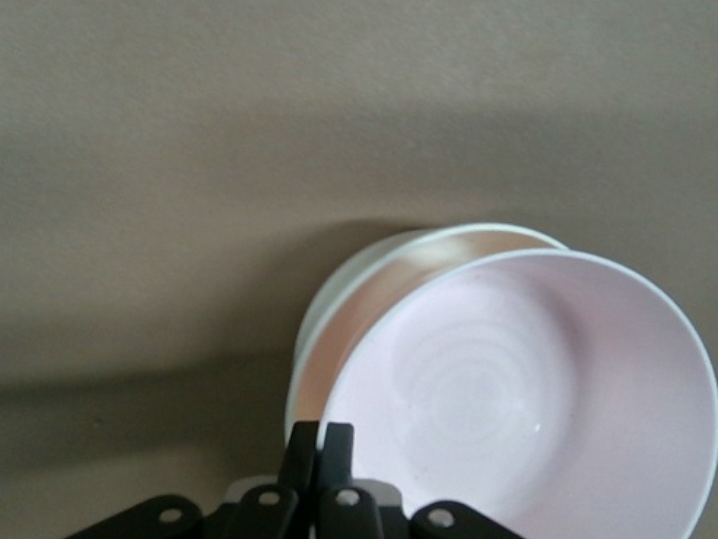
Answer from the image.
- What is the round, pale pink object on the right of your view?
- A bowl.
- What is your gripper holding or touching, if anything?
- It seems to be gripping the pale pink bowl's rim.
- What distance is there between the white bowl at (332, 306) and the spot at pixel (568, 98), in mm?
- 121 millimeters
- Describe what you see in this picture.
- A black gripper is at the rim of a pale pink bowl that overlaps a peach-coloured one with a whitish outside, on a plain beige-grey surface.
